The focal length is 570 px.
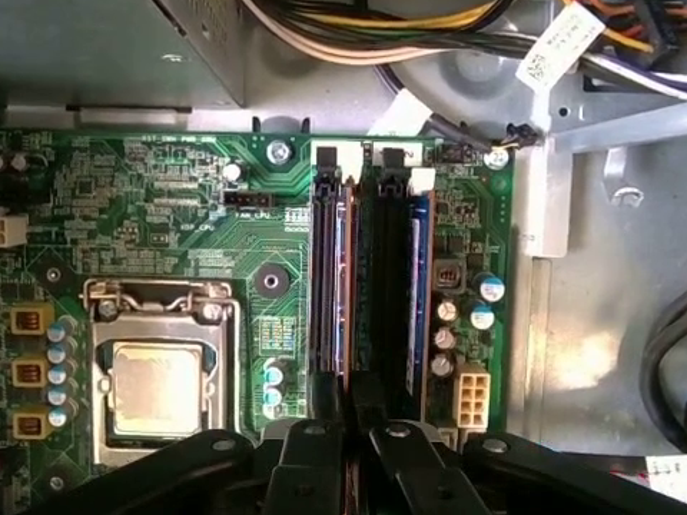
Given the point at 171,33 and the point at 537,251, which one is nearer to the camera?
the point at 171,33

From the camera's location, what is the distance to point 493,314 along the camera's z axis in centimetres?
19.5

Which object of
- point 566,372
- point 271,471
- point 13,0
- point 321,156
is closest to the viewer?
point 13,0

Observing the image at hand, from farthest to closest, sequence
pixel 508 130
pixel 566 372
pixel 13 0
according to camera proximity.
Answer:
pixel 566 372, pixel 508 130, pixel 13 0

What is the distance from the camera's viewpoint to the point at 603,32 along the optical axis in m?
0.163

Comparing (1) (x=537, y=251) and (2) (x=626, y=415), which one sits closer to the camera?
(1) (x=537, y=251)

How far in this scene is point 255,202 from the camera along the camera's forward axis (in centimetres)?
18.6

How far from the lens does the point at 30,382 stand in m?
0.185

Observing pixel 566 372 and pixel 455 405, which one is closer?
pixel 455 405

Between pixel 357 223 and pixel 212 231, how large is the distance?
0.050 metres

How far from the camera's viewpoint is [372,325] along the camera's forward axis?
170mm

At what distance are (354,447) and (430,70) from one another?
0.420ft

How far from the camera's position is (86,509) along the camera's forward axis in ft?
0.278

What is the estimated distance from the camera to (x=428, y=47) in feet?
0.614

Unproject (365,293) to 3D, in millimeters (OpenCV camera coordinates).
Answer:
(6, 11, 170)

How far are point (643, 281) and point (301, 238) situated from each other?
12.9 cm

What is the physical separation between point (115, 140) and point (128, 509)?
0.433 ft

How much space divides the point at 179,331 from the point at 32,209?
0.065 metres

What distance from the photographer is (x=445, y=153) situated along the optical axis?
7.45 inches

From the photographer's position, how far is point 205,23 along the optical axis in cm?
12.1

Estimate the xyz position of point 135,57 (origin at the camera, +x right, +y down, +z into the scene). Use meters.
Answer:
(-0.045, -0.043, 0.117)

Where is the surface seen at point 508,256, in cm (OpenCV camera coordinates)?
(5.6, 0.0, 19.8)

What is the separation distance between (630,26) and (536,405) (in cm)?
13.4
